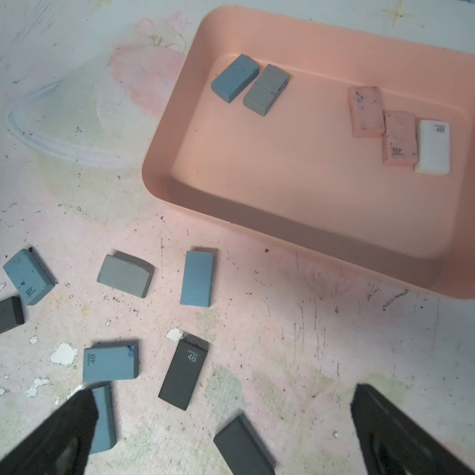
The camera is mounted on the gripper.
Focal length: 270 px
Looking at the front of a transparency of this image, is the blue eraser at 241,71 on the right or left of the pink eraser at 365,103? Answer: Left
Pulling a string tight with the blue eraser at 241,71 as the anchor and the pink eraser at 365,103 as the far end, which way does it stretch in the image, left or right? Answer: Right
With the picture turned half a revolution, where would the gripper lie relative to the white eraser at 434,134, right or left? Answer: Right
